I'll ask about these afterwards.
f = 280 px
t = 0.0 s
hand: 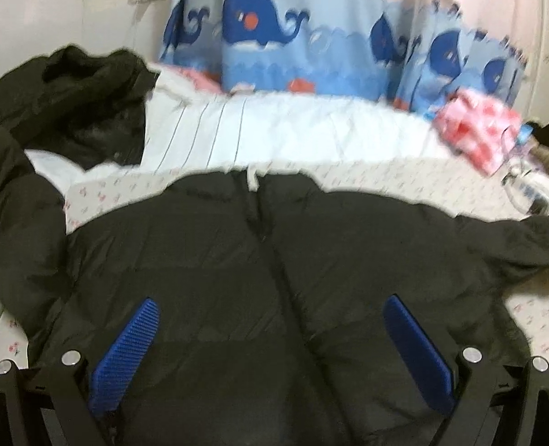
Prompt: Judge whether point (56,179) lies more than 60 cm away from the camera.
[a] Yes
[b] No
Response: b

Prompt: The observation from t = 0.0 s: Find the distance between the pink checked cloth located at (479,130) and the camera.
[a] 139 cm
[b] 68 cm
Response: b

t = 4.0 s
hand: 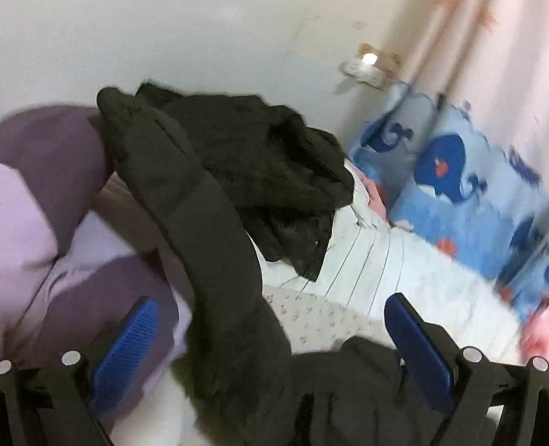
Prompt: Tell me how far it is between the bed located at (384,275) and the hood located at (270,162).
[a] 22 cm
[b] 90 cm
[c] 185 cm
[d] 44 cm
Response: d

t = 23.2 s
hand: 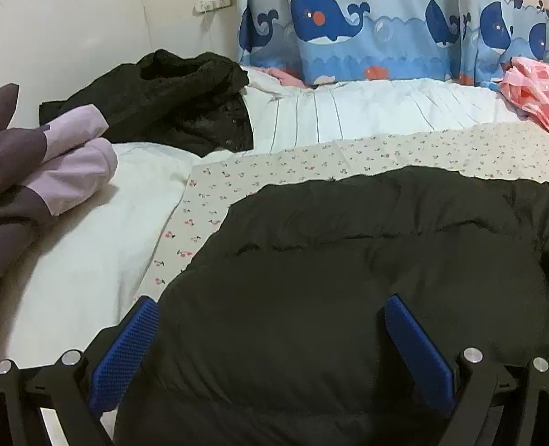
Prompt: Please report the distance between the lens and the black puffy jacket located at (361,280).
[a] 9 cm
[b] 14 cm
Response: b

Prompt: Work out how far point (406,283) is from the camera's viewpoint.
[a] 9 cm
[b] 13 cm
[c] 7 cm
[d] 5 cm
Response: b

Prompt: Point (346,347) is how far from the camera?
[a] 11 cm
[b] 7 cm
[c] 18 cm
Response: a

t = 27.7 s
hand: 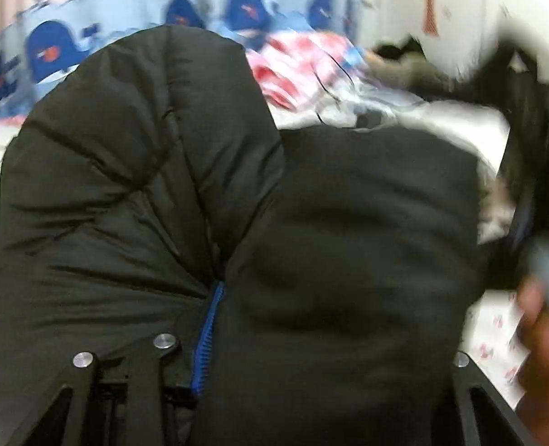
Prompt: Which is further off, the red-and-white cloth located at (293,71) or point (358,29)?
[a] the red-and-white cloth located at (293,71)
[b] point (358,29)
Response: b

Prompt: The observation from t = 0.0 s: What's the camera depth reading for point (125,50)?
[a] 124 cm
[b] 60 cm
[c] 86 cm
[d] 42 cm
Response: b

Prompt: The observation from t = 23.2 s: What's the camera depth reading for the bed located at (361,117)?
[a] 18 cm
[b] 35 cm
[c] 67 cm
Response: c

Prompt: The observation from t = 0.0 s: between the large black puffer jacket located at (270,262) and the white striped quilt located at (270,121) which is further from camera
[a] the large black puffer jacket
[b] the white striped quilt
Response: b

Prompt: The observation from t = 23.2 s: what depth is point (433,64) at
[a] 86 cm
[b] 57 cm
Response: a

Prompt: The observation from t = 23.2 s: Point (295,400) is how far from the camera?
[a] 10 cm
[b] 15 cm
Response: a

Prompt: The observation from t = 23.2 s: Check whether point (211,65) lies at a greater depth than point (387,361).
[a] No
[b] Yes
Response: b

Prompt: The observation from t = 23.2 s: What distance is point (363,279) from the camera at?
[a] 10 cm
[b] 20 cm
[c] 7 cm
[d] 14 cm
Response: d

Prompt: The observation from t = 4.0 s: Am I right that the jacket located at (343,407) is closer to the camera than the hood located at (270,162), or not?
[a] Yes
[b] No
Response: a

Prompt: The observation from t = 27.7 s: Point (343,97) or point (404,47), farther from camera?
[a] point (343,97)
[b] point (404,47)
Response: b

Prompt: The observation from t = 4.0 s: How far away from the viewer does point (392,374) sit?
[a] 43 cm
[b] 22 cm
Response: a

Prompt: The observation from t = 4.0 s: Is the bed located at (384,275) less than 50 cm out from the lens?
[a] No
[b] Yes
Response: a

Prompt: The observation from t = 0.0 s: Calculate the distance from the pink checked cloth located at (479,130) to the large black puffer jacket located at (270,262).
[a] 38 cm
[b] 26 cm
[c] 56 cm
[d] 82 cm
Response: d

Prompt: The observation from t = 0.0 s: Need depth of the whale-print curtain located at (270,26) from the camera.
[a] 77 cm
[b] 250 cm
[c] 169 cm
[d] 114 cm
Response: a

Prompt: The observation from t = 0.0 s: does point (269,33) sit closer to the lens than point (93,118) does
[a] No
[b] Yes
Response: a

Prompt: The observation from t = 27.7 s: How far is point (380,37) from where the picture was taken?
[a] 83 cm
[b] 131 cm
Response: b

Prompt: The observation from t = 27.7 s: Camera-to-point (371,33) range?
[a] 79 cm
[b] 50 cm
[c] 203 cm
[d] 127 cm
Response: d

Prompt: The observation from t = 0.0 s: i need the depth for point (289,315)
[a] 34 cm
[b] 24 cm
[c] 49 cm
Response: b

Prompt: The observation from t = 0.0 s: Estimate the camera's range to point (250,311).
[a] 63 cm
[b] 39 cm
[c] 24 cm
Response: c

